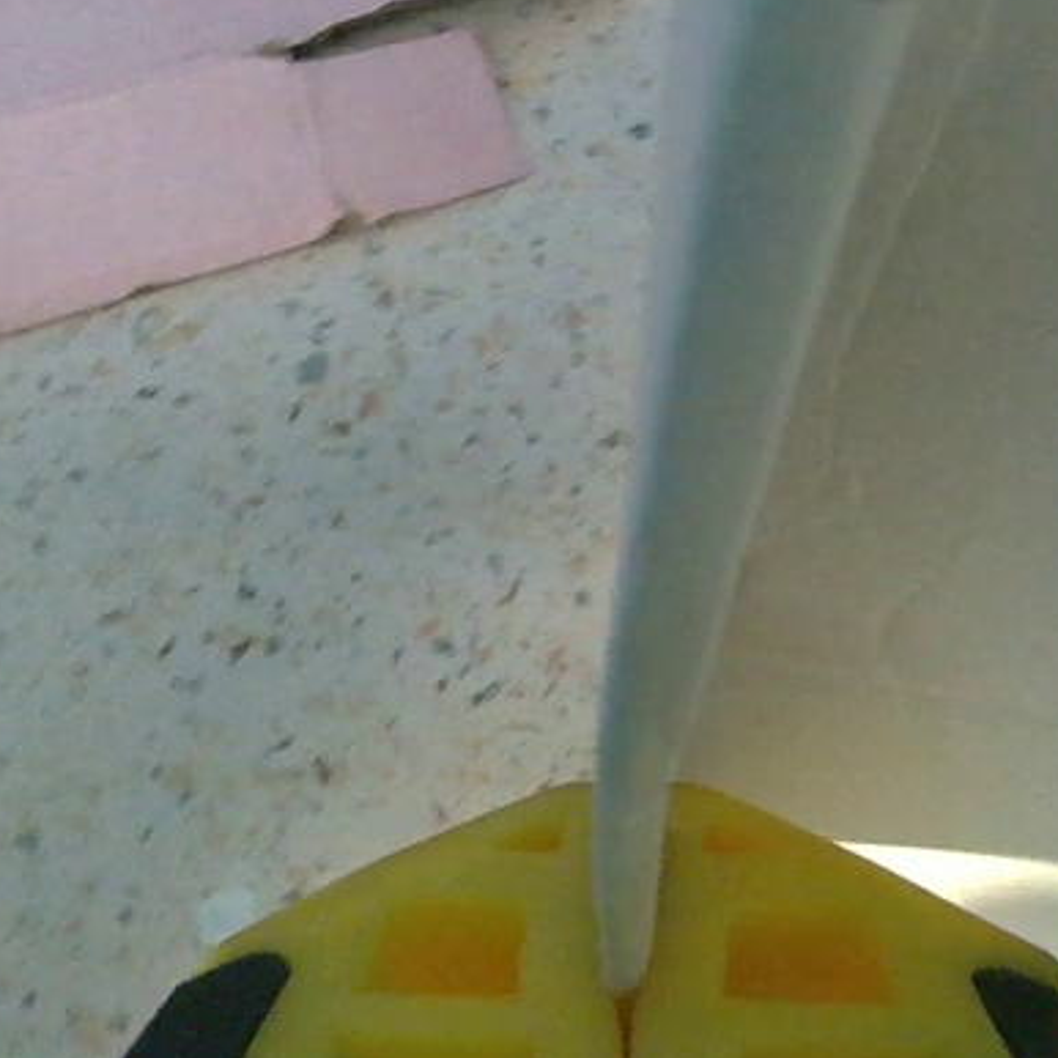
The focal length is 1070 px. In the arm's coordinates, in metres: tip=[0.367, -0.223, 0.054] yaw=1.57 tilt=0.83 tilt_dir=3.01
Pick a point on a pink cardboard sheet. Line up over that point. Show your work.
Pink cardboard sheet: at (15, 119)
Spot straight below the gripper: (582, 849)
Offset right in the picture ~ -0.082 m
Offset up in the picture ~ 0.094 m
Picture right, in the arm's axes = (cos(yaw), sin(yaw)) = (cos(1.57), sin(1.57)) = (0.001, 1.000)
Picture up, in the arm's axes = (-sin(yaw), cos(yaw)) = (-1.000, 0.001)
Move = offset right * picture right + offset up * picture up = -0.082 * (0.001, 1.000) + 0.094 * (-1.000, 0.001) = (-0.094, -0.082) m
Target = tip + move = (0.367, -0.223) + (-0.094, -0.082) = (0.273, -0.305) m
Length of the move = sqrt((-0.094)**2 + (-0.082)**2) = 0.125 m
Lined up before the move (within 0.02 m)? 0.125 >= 0.02, so no
